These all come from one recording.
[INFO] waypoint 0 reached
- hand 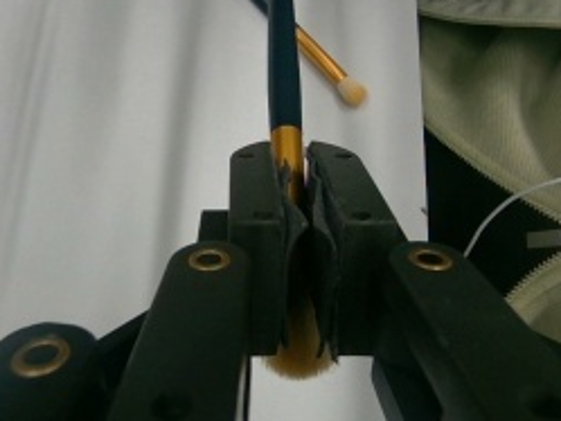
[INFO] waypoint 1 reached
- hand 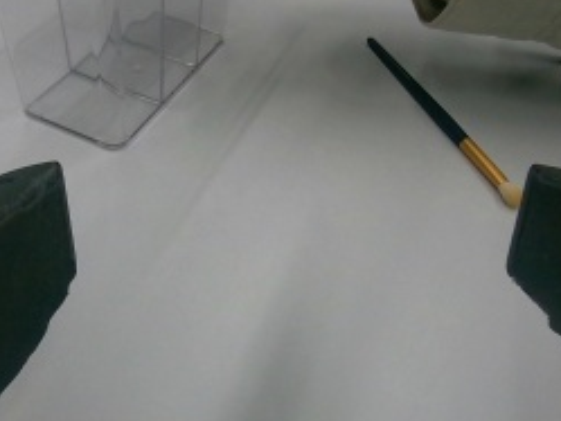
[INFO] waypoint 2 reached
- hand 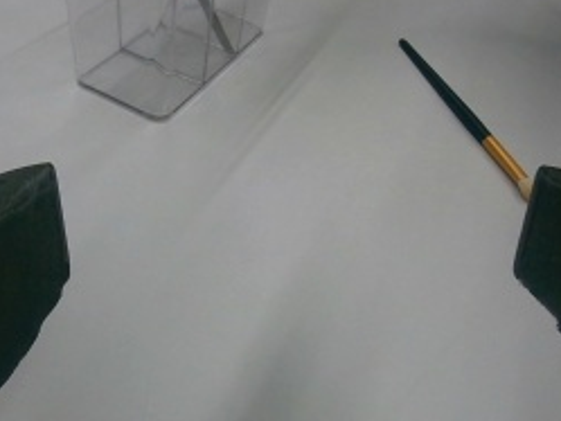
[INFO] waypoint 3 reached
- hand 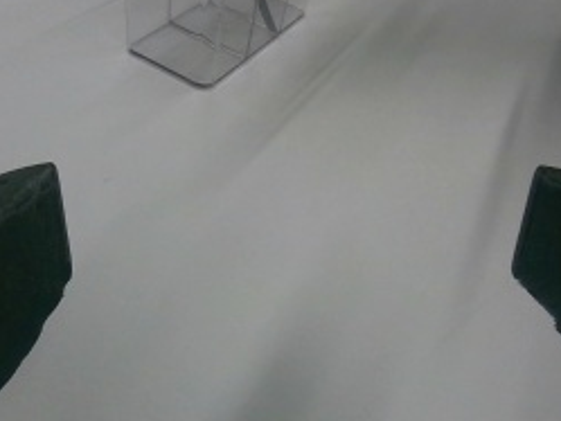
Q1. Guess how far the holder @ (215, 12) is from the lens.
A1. ~24.3 cm.

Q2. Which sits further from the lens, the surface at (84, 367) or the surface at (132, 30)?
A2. The surface at (132, 30).

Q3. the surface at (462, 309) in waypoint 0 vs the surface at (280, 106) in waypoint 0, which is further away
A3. The surface at (280, 106) in waypoint 0.

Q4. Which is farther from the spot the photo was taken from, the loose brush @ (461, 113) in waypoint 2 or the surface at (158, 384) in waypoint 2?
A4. The loose brush @ (461, 113) in waypoint 2.

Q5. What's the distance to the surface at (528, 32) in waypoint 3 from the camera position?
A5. ~39.6 cm.

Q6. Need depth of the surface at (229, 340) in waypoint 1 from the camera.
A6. ~18.8 cm.

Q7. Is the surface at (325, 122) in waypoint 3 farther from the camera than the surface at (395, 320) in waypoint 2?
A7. Yes.

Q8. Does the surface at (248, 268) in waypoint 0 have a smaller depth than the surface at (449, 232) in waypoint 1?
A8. Yes.

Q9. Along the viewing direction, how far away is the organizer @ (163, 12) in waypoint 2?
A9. ~21.8 cm.

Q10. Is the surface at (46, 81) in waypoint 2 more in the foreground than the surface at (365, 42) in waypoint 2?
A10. Yes.

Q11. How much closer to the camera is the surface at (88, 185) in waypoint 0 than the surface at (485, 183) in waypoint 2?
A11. 6.9 cm.

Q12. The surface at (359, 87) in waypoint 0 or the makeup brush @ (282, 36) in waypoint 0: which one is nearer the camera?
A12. The makeup brush @ (282, 36) in waypoint 0.

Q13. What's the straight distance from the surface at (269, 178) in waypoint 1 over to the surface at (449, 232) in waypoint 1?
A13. ~9.3 cm.

